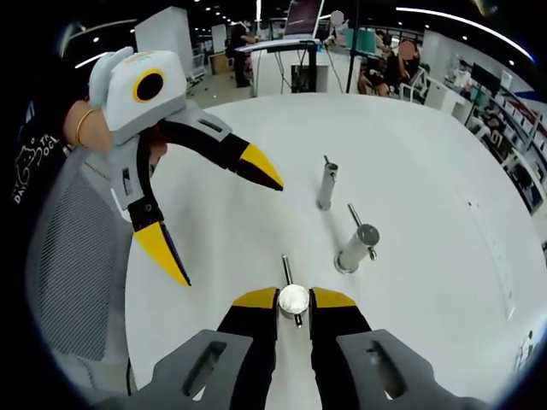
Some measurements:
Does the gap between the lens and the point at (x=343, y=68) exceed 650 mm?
yes
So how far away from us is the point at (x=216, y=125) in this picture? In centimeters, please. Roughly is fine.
14 cm
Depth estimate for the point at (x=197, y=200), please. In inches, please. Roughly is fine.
9 in
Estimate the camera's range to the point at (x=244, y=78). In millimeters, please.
2706 mm
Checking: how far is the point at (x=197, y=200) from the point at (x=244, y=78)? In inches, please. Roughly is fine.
139 in
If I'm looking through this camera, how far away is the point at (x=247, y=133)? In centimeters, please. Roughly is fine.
33 cm
